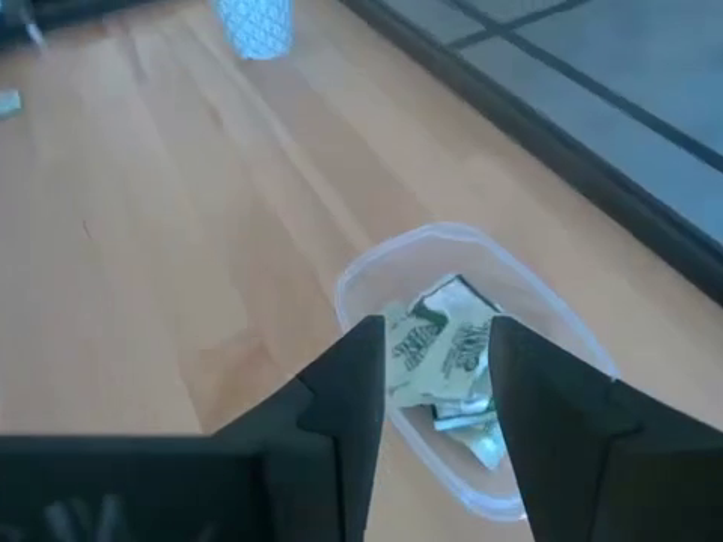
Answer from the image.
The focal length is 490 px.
Q: Depth comparison between the point at 555,246 and the bin at 455,366: which is farther?
A. the point at 555,246
B. the bin at 455,366
A: A
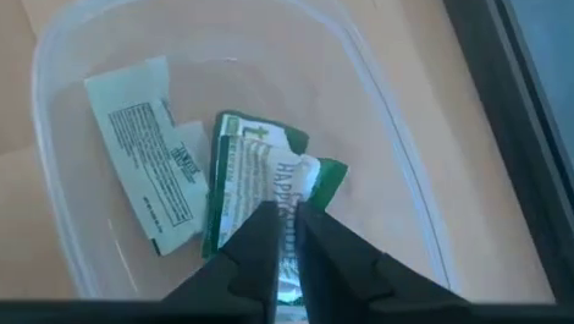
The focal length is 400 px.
Q: Depth comparison between the point at 375,141 and the point at 127,317: which is farther?
A. the point at 127,317
B. the point at 375,141
A: B
